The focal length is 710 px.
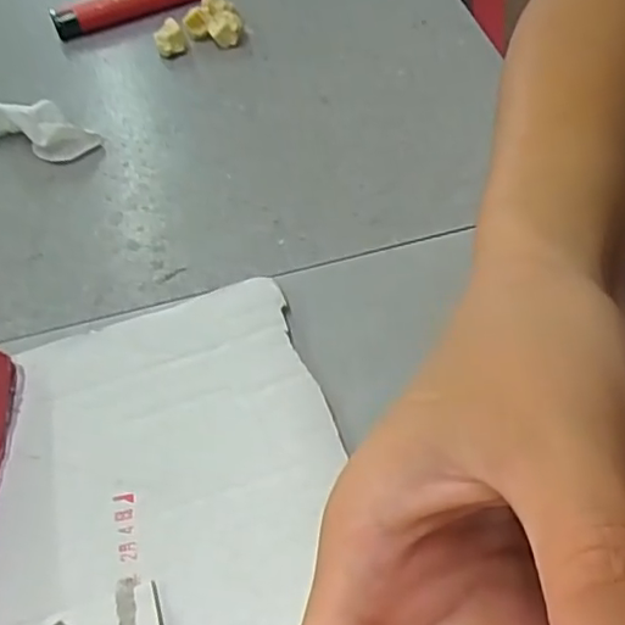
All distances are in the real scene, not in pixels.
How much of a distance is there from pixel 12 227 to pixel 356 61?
173 millimetres

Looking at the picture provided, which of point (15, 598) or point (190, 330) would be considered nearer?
point (15, 598)

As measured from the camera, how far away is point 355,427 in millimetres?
228

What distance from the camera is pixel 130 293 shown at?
26.8cm

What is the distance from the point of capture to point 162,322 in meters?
0.255

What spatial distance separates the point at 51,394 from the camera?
23.9 cm

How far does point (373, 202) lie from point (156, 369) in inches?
4.32

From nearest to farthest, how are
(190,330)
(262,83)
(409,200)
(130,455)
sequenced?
1. (130,455)
2. (190,330)
3. (409,200)
4. (262,83)

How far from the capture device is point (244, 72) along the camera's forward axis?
341 mm

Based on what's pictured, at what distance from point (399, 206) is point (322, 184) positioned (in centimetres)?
3.4

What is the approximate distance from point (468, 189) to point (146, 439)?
0.160 meters

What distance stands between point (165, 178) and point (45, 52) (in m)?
0.119

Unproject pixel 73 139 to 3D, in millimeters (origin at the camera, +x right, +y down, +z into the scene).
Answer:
(-104, -75, 309)

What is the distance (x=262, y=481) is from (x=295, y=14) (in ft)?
0.825

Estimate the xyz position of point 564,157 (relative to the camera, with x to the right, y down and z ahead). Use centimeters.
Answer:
(7.4, -4.5, 20.8)

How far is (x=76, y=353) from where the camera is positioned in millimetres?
249

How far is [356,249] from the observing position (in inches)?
10.78

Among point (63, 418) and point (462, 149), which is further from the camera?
point (462, 149)

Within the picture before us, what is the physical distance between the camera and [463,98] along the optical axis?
32.2 cm

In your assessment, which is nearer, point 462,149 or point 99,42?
point 462,149

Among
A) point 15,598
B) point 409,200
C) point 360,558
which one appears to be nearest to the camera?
point 360,558

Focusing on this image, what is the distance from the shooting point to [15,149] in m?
0.316

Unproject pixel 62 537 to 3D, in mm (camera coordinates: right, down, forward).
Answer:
(-74, 67, 210)
